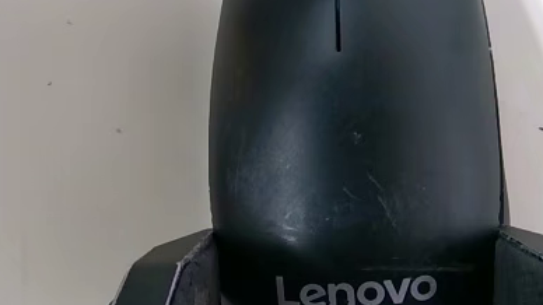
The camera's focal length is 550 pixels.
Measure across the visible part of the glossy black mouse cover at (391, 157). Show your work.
Real span ~ 5.1 cm
Opposite edges: (210, 171), (498, 150)
Span in pixels = sqrt((498 - 210)**2 + (171 - 150)**2) = 289 px
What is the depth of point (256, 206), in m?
0.09
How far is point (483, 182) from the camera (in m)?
0.09
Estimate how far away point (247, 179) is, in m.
0.09
